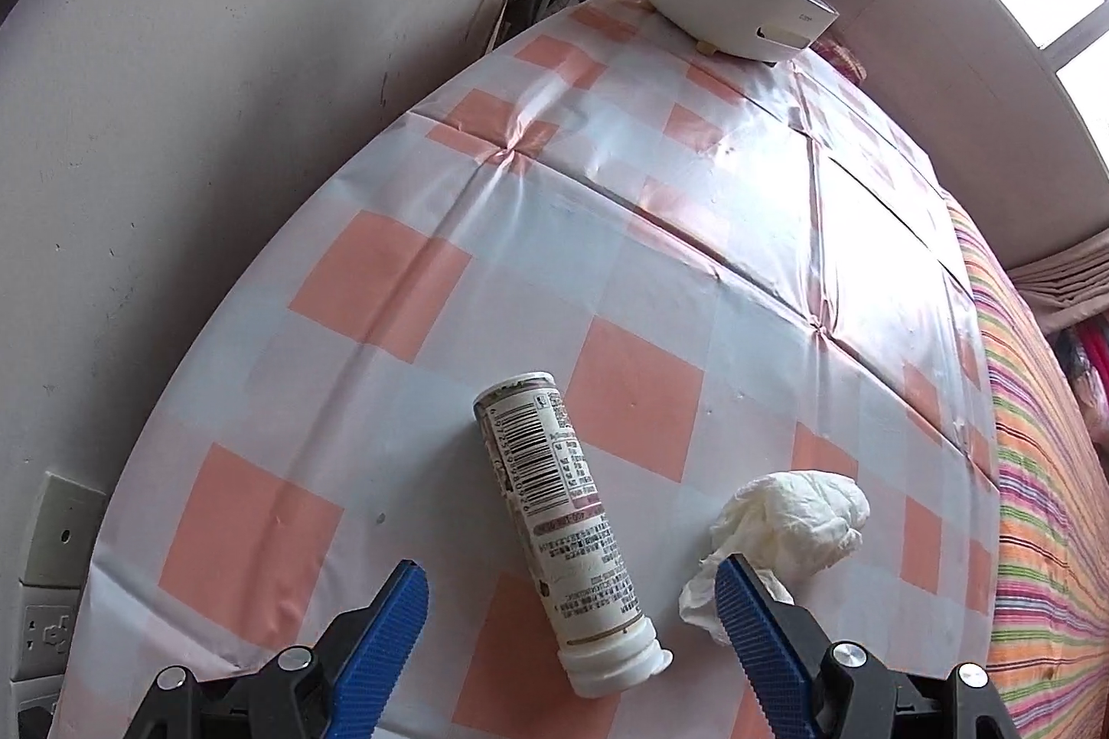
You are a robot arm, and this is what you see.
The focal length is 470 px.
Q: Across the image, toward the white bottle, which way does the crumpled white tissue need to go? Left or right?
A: left
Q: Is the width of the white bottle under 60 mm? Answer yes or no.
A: yes
